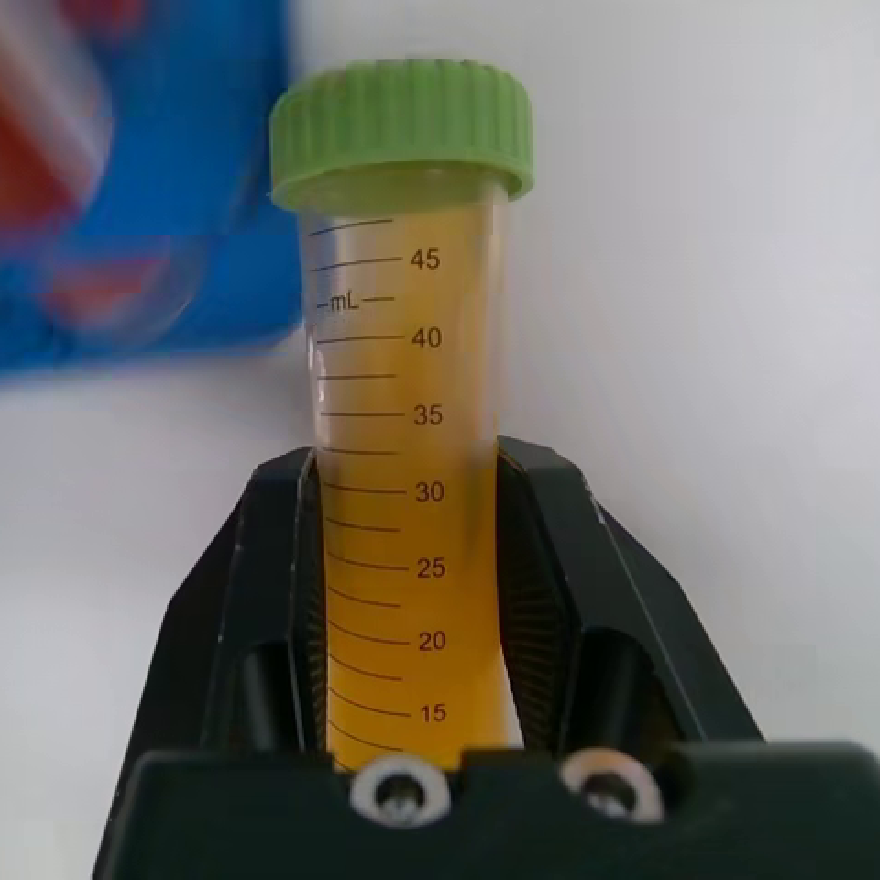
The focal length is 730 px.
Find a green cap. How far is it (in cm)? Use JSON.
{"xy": [365, 114], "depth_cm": 8.0}
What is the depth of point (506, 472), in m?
0.091
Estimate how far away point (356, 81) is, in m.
0.081
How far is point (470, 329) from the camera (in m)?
0.088
